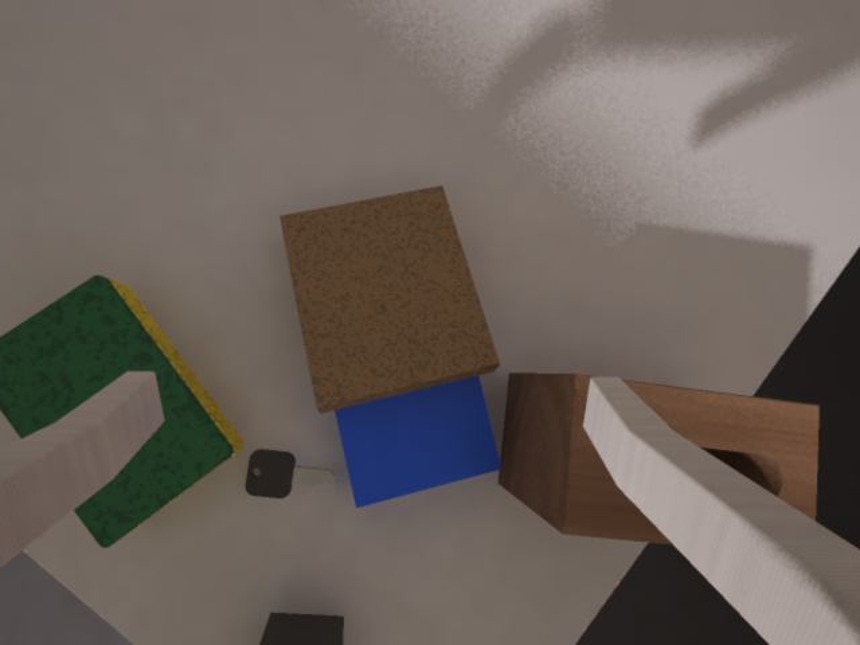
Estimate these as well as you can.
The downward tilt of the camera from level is 80°.
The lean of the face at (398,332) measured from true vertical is 75°.
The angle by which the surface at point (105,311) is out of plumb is 90°.
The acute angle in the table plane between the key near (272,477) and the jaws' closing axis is 6°.
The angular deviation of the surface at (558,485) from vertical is 0°.
